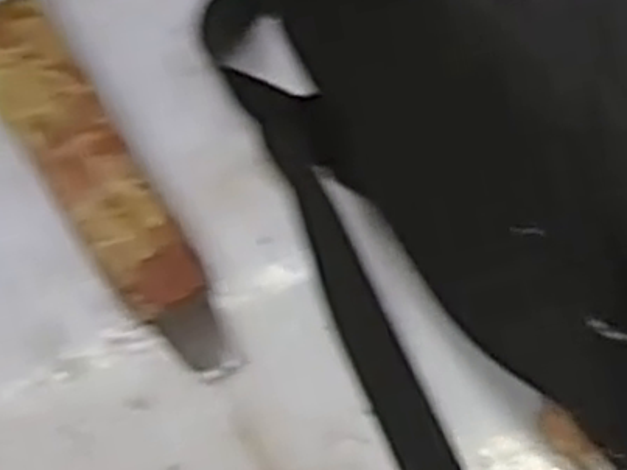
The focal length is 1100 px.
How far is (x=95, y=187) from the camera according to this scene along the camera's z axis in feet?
1.486

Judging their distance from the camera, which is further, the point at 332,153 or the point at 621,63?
the point at 332,153

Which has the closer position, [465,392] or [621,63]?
[621,63]

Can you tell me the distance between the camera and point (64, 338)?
0.453 metres

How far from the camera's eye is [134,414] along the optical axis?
441 mm

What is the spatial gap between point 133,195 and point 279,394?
0.326 ft

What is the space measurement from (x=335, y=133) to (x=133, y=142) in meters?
0.084

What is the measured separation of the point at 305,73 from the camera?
47.5cm

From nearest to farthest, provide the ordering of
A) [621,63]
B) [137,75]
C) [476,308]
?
[621,63], [476,308], [137,75]

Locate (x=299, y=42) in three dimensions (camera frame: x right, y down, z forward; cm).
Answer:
(-0.6, -8.1, 47.2)

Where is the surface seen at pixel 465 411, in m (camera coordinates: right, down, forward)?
(0.059, 0.069, 0.425)

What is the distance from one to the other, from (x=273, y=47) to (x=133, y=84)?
2.39 inches

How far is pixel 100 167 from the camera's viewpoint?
0.457m

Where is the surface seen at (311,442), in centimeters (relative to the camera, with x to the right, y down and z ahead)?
(0.0, 8.0, 42.9)

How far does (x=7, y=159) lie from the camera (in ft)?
1.564

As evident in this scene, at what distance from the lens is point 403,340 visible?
0.434 metres

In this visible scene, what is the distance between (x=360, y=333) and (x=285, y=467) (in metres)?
0.059

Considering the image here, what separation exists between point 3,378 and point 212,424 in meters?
0.085

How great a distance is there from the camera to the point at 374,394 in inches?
16.98

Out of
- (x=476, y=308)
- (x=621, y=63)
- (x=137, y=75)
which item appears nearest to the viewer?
(x=621, y=63)

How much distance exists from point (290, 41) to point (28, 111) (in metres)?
0.111

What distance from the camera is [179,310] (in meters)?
0.443
